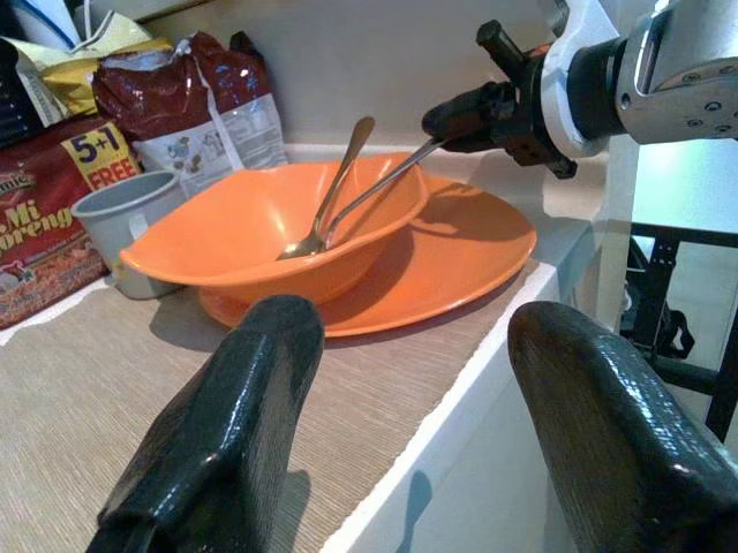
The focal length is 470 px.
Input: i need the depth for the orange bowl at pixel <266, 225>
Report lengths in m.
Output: 0.367 meters
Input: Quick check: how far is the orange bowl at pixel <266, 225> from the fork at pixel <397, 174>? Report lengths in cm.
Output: 11.1 centimeters
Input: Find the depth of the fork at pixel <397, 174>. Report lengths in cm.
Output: 33.1 centimeters
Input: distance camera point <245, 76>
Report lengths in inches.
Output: 19.4 inches
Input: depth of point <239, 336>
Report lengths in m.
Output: 0.077 meters
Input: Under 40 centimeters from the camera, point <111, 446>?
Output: yep
